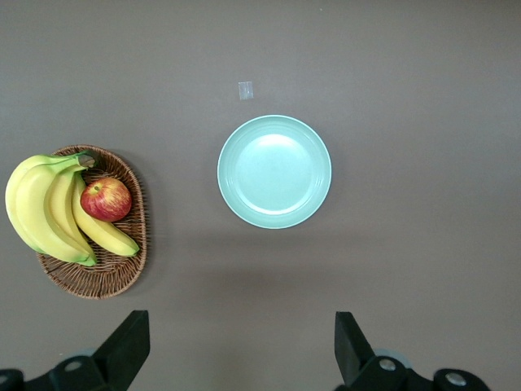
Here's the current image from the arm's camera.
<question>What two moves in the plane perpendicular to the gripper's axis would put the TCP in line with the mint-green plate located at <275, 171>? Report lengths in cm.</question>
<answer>Go 3.2 cm right and 7.6 cm up.</answer>
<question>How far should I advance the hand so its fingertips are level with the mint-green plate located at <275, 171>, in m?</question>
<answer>0.412 m in the pointing direction.</answer>
